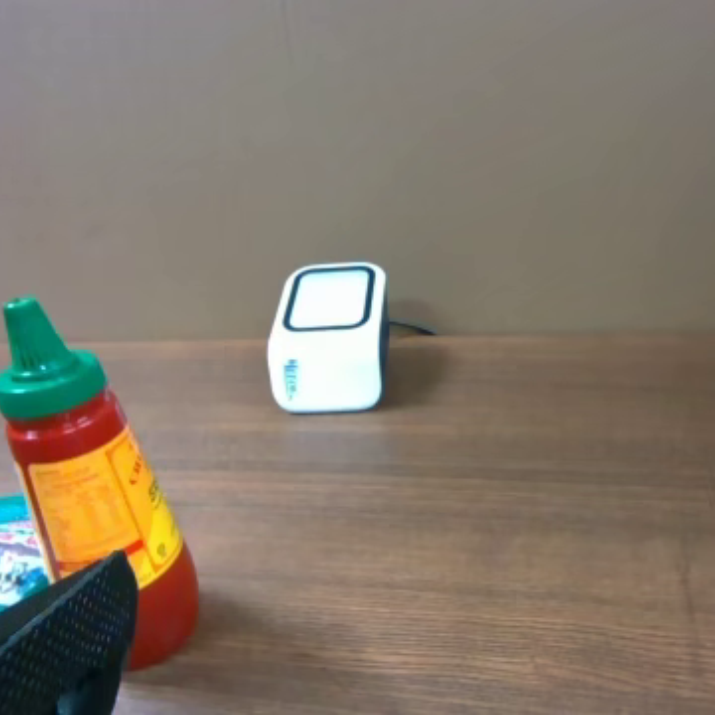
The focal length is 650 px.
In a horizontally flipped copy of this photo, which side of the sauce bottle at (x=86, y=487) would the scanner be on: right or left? left
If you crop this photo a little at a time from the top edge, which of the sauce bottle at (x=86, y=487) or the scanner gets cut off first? the scanner
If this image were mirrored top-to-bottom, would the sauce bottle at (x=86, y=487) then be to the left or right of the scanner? left
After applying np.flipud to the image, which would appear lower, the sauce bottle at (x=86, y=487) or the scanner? the scanner
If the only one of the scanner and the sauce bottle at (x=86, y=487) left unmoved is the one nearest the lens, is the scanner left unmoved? no
